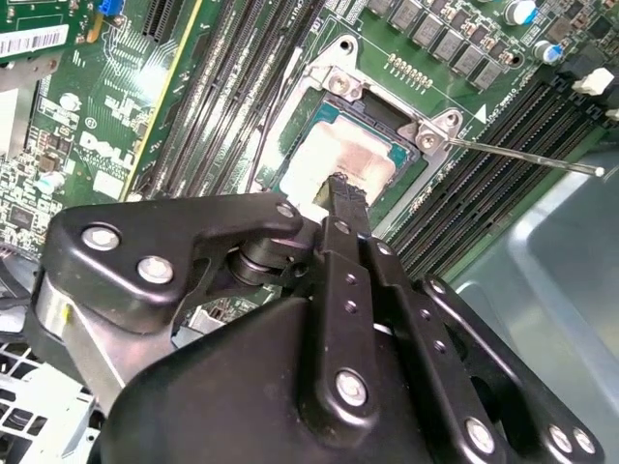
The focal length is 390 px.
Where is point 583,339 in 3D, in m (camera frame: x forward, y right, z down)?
(0.141, 0.102, 0.041)

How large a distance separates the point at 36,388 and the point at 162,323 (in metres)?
0.229

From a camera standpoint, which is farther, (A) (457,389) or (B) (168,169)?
(B) (168,169)

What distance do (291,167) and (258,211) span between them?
0.236 feet

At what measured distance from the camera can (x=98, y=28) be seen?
0.148 meters

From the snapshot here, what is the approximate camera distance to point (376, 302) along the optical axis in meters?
0.106

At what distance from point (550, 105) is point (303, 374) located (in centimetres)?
15.9

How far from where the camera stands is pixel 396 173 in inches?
6.99

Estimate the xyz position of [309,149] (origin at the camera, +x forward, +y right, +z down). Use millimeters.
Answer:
(169, 0, -35)

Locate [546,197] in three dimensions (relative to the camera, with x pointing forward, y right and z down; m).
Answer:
(0.186, 0.117, -0.016)

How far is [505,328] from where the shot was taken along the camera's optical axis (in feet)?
0.567

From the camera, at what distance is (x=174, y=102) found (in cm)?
15.3

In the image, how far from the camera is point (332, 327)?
0.240 ft

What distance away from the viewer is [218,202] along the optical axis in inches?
3.93

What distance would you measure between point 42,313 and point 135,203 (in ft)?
0.091

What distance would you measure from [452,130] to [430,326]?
0.109m

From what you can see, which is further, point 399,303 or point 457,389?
point 399,303

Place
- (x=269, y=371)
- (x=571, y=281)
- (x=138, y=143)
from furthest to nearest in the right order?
1. (x=138, y=143)
2. (x=571, y=281)
3. (x=269, y=371)

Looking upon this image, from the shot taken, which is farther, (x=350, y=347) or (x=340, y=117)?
(x=340, y=117)

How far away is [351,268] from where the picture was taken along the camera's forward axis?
0.322ft

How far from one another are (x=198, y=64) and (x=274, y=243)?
0.093 meters

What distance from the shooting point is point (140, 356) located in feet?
0.216

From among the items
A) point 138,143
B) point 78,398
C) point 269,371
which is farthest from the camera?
point 78,398
